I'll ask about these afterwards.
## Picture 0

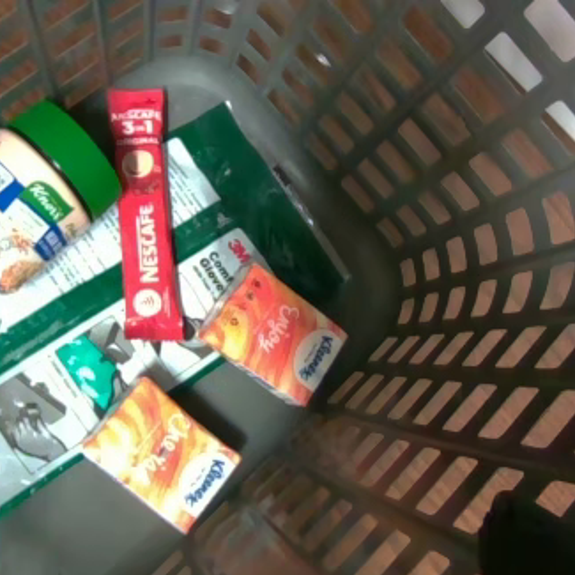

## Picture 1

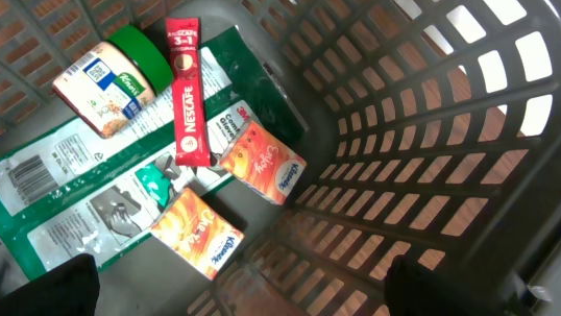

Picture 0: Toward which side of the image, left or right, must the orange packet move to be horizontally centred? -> right
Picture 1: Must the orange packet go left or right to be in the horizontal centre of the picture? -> right
